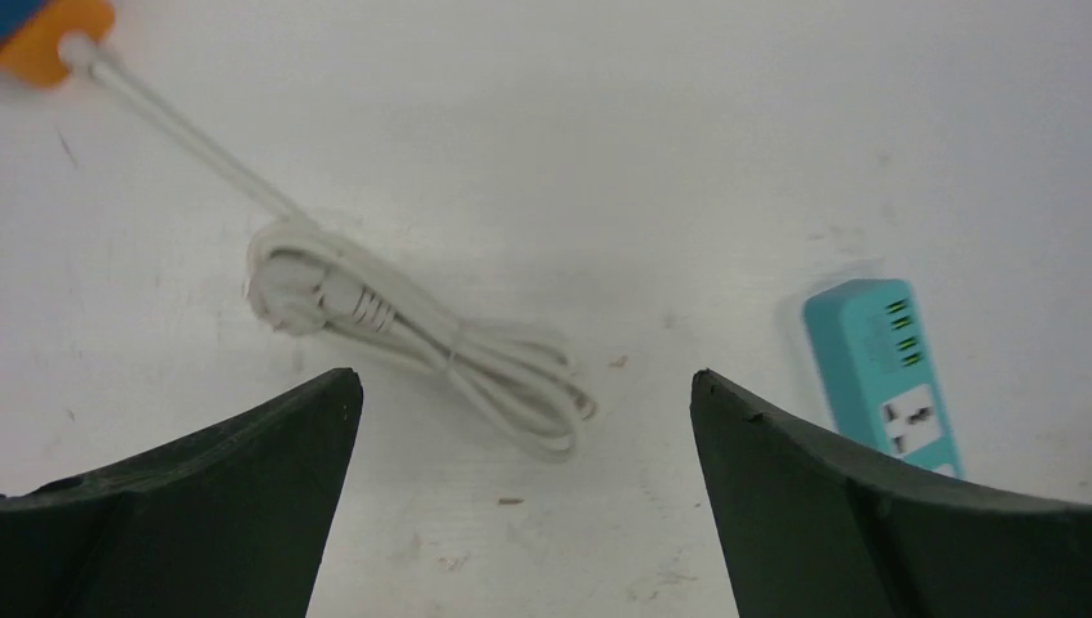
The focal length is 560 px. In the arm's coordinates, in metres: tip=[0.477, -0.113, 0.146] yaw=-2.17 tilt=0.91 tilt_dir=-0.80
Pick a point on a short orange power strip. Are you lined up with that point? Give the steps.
Short orange power strip: at (47, 32)
Where the gripper would land, going straight down: (469, 349)
Error right in the picture: about -0.172 m
Error up in the picture: about 0.130 m
Picture right, in the arm's axes = (cos(yaw), sin(yaw)) = (cos(-2.17), sin(-2.17)) = (-0.564, -0.826)
Picture up, in the arm's axes = (-sin(yaw), cos(yaw)) = (0.826, -0.564)
Move = error right * picture right + error up * picture up = -0.172 * (-0.564, -0.826) + 0.130 * (0.826, -0.564) = (0.204, 0.069) m
Target = tip + move = (0.477, -0.113) + (0.204, 0.069) = (0.681, -0.044) m
Distance to move = sqrt(0.204^2 + 0.069^2) = 0.215 m
Lined up (within 0.02 m)? 0.215 >= 0.02, so no
